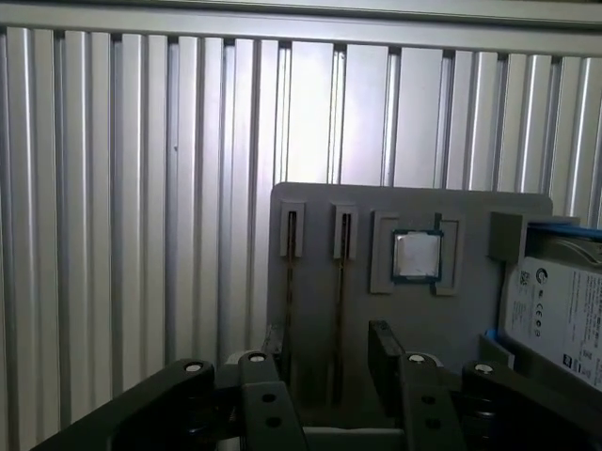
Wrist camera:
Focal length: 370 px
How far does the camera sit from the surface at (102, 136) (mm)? around 266 mm
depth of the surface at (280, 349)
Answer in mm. around 128 mm
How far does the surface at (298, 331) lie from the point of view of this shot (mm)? around 270 mm
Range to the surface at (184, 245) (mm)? around 275 mm
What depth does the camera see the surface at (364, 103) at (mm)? around 266 mm
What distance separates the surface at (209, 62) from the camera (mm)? around 262 mm
